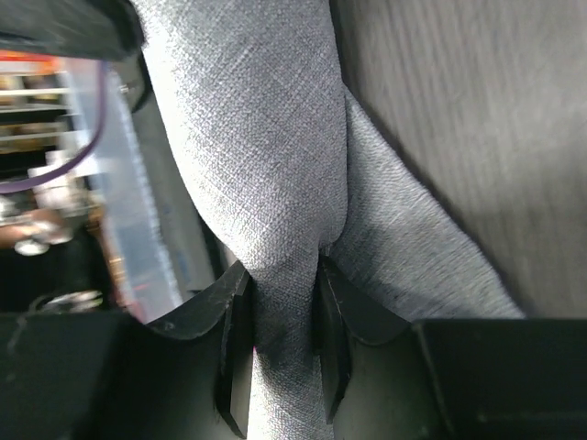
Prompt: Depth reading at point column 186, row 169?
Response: 4.3 inches

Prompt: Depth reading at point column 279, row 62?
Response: 4.0 inches

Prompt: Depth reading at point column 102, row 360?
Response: 1.3 inches

